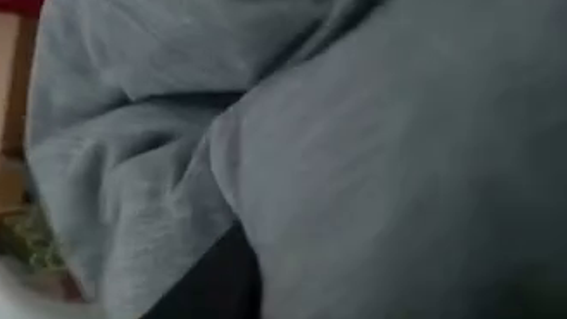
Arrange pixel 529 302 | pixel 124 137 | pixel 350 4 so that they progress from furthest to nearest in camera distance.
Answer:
pixel 124 137
pixel 350 4
pixel 529 302

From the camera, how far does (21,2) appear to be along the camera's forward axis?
339 mm

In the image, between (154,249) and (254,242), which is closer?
(254,242)

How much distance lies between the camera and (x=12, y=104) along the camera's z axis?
0.40 meters

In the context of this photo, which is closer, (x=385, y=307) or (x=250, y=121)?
(x=385, y=307)

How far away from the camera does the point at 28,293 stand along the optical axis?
0.718 ft

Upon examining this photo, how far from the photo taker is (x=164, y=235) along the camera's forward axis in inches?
4.53

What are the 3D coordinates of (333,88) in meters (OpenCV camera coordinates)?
(0.008, -0.012, 0.095)

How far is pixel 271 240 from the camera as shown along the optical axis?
90 mm

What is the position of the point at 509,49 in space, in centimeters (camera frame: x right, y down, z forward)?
(3.3, -1.6, 8.5)

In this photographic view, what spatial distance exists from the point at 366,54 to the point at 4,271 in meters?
0.19

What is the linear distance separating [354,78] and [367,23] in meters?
0.01

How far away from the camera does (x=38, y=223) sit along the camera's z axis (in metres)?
0.26

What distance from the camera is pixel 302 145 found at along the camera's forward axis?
0.09 meters

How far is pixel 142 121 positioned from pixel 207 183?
0.096 feet

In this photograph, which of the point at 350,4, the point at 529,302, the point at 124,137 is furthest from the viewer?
the point at 124,137

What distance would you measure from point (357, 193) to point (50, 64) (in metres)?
0.10

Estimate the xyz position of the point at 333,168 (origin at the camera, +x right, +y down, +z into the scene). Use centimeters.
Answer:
(0.8, 0.1, 8.9)

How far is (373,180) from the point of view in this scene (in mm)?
85

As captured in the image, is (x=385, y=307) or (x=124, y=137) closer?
(x=385, y=307)

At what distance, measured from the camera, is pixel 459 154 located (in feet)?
0.27

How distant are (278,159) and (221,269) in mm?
23
